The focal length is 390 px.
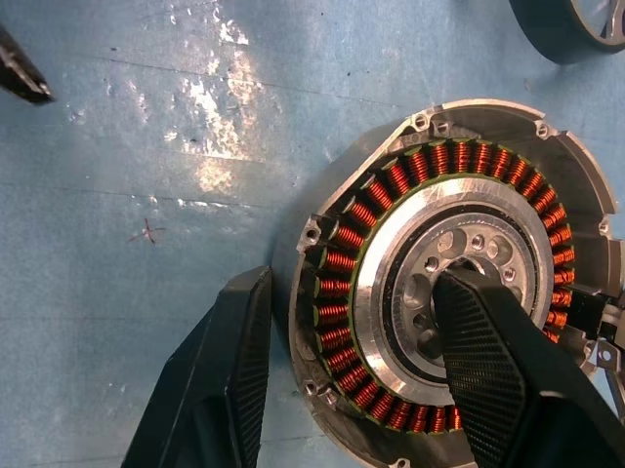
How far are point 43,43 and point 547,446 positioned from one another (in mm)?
129

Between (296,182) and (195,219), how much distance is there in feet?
0.10

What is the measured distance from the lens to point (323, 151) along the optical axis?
112 millimetres

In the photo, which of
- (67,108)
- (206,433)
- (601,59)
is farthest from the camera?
(601,59)

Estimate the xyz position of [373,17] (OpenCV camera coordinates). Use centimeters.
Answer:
(1.9, -6.5, 11.6)

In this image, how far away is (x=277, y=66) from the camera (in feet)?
0.35

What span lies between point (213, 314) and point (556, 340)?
0.11 meters

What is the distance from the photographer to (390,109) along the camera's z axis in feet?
0.39

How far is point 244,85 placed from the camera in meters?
0.11

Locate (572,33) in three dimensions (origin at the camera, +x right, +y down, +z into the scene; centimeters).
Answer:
(8.1, -6.2, 12.1)

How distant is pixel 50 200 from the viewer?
3.59 inches

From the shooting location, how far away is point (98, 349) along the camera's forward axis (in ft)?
0.32

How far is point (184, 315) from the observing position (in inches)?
4.04

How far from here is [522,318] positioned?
74 millimetres

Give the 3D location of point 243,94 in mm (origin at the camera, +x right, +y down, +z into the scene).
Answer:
(-18, -38, 106)

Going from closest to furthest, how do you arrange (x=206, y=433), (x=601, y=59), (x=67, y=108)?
(x=206, y=433) → (x=67, y=108) → (x=601, y=59)

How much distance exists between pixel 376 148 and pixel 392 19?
0.159 ft

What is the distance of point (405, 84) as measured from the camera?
0.393 ft

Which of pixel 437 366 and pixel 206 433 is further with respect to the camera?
pixel 437 366

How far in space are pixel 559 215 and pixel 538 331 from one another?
5.5cm

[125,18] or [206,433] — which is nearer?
[206,433]

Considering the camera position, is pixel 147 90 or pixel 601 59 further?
pixel 601 59

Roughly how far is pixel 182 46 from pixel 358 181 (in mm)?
58
